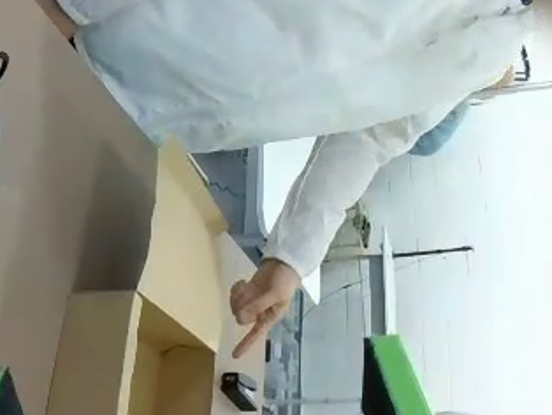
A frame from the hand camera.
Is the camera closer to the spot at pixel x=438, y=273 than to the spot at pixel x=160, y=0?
no
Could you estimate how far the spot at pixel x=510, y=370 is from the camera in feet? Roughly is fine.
13 ft
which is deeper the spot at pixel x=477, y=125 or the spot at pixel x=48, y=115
the spot at pixel x=477, y=125
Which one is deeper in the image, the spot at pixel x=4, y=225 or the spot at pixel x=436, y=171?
the spot at pixel x=436, y=171
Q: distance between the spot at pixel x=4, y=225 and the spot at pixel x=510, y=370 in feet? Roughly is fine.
13 ft
